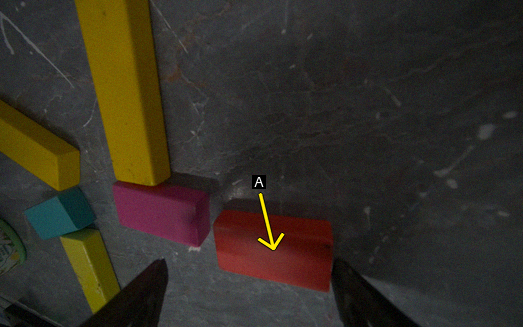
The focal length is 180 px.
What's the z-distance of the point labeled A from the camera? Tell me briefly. About 9.1 cm from the camera.
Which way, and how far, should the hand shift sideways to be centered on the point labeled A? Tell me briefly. 0.8 cm to the right, roughly.
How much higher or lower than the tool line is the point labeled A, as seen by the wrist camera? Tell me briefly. Offset is 1.2 cm up.
